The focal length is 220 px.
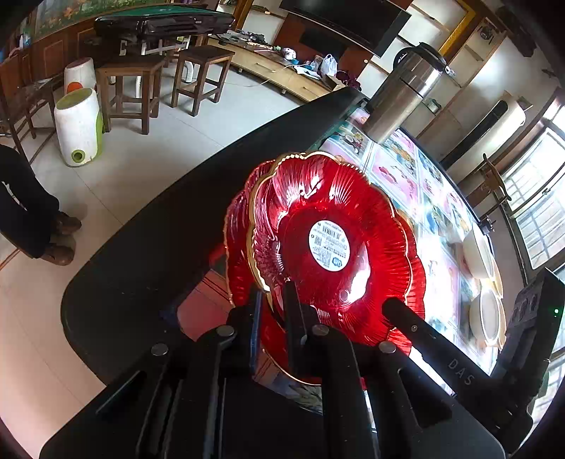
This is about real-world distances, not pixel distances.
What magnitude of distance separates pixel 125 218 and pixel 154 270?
0.916 m

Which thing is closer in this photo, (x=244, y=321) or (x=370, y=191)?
(x=244, y=321)

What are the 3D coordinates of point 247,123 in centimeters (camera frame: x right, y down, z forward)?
(-18.0, -80.4, 146.5)

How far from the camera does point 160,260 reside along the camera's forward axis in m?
0.144

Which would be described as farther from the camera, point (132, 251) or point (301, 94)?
point (301, 94)

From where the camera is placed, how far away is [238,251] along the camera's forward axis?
0.120 metres

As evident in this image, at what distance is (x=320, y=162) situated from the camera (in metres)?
0.171

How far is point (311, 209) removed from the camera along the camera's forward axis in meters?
0.175

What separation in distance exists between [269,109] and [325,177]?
1.800 meters

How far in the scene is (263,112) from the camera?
1.616 m

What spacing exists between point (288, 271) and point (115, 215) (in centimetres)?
100.6

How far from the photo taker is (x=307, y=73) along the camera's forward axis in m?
1.738

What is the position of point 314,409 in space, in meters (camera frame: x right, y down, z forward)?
(0.035, 0.142, 0.128)

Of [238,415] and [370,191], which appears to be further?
[370,191]

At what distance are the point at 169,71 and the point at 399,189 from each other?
2.323 meters

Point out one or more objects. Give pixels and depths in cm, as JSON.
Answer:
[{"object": "steel flask", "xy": [402, 95], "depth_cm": 30.5}, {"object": "labelled plate", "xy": [328, 225], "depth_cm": 17.6}]

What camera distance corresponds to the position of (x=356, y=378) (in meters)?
0.052

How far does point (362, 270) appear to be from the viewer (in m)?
0.178
